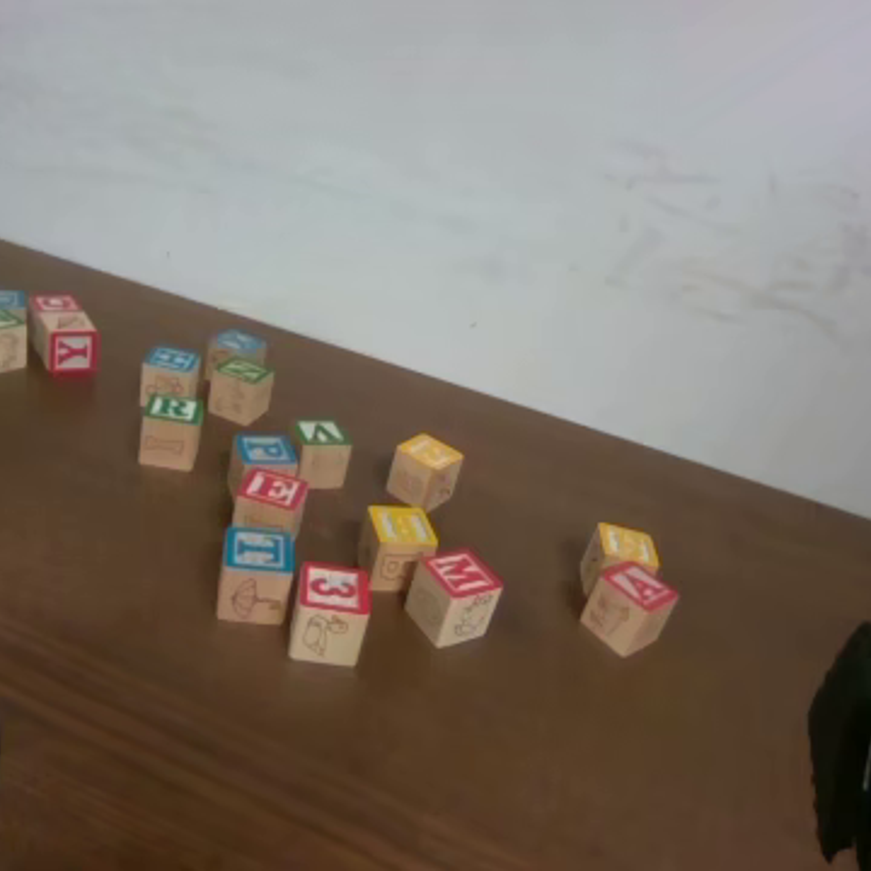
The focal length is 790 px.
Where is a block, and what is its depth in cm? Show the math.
Location: (332, 613)
Opposite edges: (323, 661), (339, 566)
Apparent size = √((339 − 323)² + (661 − 566)²) = 96 px
Physical size ≈ 4.1 cm
Distance from the camera = focal length × physical size ÷ apparent size = 790 × 4.1 ÷ 96 = 33.7 cm
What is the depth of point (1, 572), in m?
0.35
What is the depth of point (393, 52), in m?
0.55
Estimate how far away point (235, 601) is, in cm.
34.5
